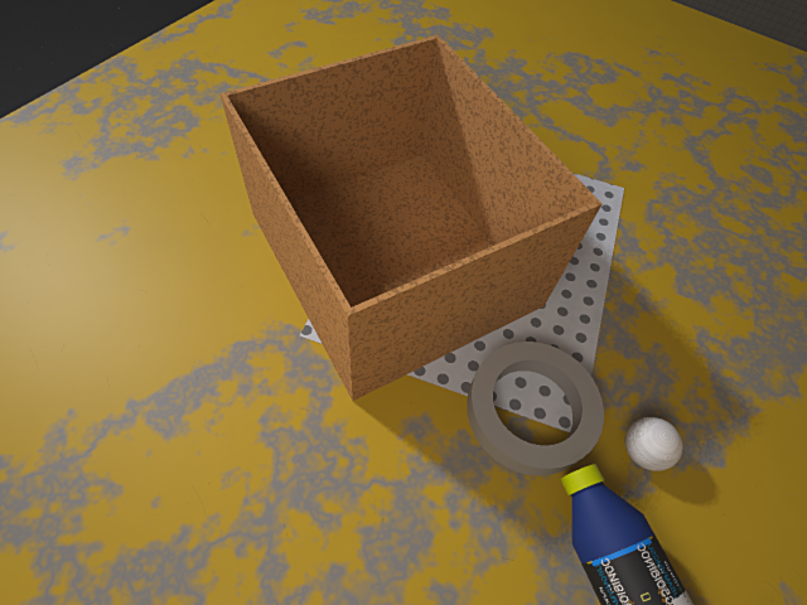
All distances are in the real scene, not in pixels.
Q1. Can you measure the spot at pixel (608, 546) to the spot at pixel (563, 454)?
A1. approx. 75 mm

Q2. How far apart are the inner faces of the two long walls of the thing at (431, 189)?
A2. approx. 203 mm

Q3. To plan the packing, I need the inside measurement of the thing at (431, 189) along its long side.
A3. approx. 230 mm

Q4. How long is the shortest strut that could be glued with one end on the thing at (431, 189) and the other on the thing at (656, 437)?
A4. approx. 134 mm

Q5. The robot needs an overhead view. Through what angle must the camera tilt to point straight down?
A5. approx. 32 deg

